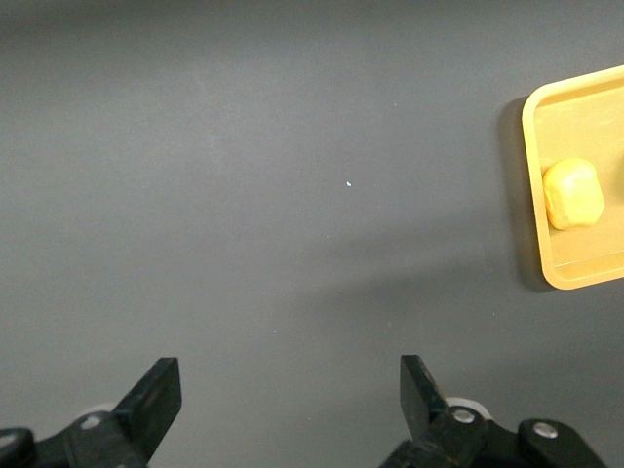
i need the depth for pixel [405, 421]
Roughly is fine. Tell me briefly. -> Estimated at 56 centimetres.
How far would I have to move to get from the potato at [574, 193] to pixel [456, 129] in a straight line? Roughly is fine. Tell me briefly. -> Roughly 16 centimetres.
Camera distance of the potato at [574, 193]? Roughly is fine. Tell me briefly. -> Estimated at 45 centimetres.
